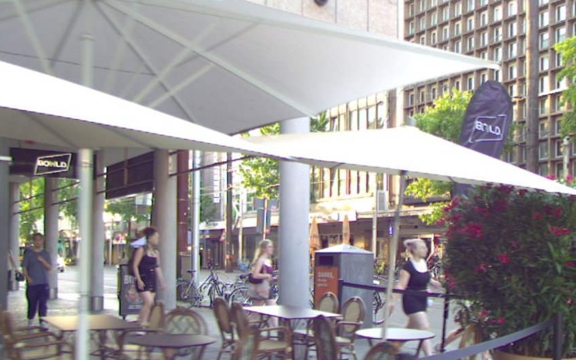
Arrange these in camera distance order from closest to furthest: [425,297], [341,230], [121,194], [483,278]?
[483,278] < [425,297] < [121,194] < [341,230]

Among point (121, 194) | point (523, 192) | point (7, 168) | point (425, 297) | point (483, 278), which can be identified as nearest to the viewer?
point (483, 278)

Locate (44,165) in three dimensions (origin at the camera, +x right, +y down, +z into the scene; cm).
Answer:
(-479, -25, 1346)

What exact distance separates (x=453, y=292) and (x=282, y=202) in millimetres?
3450

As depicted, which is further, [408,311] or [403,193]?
[408,311]

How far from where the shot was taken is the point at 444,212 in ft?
19.7

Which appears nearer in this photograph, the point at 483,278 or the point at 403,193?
the point at 403,193

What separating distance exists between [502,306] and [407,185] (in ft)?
4.37

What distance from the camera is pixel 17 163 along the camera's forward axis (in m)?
13.1

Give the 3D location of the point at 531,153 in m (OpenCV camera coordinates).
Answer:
(10.03, -0.99, 28.28)

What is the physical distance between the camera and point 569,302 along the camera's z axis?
5.08 meters

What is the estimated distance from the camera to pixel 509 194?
3285 cm

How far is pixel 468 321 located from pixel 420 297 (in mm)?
2687

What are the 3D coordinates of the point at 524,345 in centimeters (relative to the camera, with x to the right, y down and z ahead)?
(197, 133, 556)

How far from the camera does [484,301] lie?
5.36 metres

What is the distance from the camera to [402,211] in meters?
4.77

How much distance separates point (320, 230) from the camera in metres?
48.2

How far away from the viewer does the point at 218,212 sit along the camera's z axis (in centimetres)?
6211

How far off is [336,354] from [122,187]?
312 inches

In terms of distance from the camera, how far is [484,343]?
5.54m

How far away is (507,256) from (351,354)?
4.06 m

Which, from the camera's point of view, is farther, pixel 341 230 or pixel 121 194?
pixel 341 230

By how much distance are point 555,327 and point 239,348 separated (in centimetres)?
337
